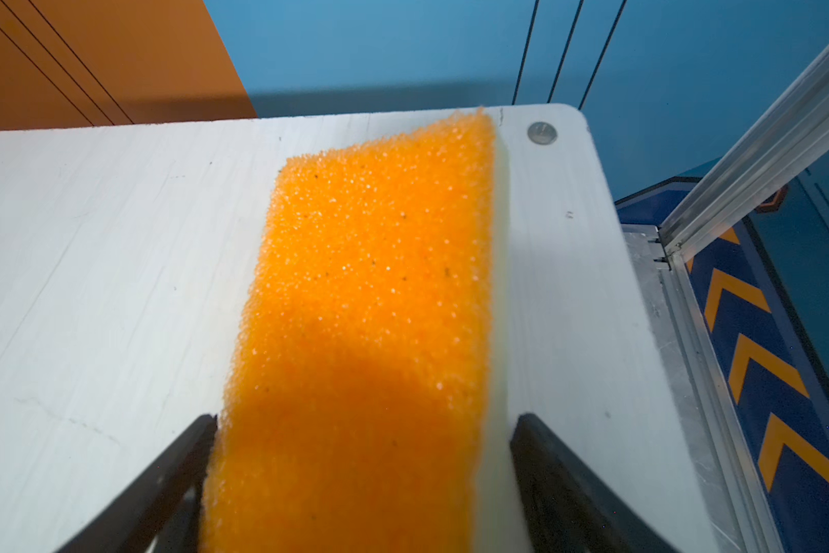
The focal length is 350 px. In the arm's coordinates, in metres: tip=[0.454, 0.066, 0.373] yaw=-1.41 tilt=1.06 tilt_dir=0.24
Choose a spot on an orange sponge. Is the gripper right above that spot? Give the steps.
Orange sponge: pixel (370, 285)
Going straight down, the gripper lands at: (373, 437)
Gap right in the image ≈ 0.005 m
Gap up in the image ≈ 0.027 m
Image right, in the arm's axes = (cos(yaw), sin(yaw)) = (cos(-1.41), sin(-1.41)) = (0.160, -0.987)
Image up, in the arm's axes = (-sin(yaw), cos(yaw)) = (0.987, 0.160)
Move = gap right × image right + gap up × image up = 0.005 × (0.160, -0.987) + 0.027 × (0.987, 0.160) = (0.027, -0.001) m
Target = tip + move = (0.454, 0.066) + (0.027, -0.001) = (0.481, 0.065) m
Distance to move = √(0.027² + (-0.001)²) = 0.027 m
Lined up (within 0.02 m)? 0.027 ≥ 0.02, so no
